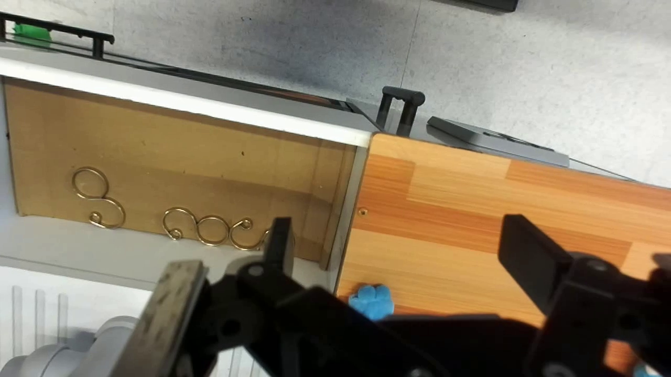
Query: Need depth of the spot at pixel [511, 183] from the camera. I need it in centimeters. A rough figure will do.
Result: Depth: 30 cm.
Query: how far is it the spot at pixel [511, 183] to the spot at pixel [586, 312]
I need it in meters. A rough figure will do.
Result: Roughly 0.23 m.
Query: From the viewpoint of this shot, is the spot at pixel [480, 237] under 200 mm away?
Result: no
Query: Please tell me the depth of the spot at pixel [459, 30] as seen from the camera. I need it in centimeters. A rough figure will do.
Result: Somewhere near 82 cm.
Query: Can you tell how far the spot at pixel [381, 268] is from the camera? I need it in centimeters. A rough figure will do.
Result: I'd say 32 cm.
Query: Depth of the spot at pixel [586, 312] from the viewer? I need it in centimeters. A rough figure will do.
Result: Its depth is about 9 cm.
